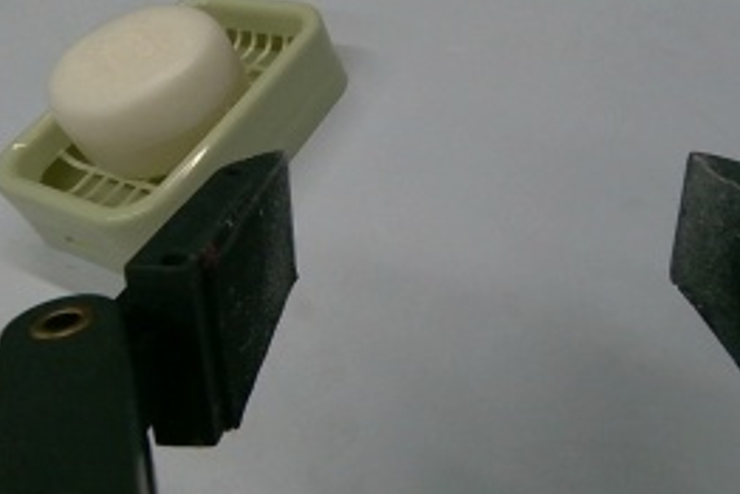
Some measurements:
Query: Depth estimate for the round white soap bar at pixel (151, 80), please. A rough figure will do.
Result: 20 cm
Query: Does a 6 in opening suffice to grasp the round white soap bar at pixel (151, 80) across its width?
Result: yes
